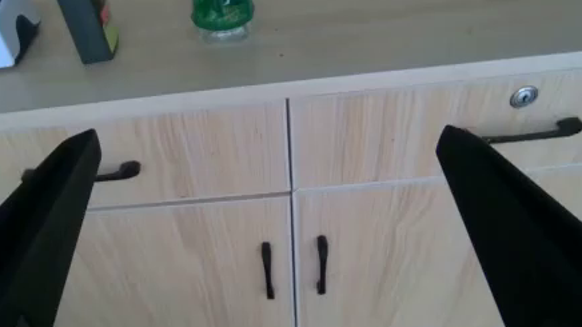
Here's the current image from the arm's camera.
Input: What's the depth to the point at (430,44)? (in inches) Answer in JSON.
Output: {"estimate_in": 17.7}
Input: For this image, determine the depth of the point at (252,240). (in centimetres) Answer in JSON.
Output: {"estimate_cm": 56.9}
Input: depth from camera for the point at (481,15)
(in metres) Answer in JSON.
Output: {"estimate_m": 0.485}
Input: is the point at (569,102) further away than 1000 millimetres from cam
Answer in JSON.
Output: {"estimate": false}
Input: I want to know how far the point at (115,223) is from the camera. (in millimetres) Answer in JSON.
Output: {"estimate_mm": 519}
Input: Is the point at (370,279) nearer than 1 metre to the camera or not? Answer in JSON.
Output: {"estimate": true}
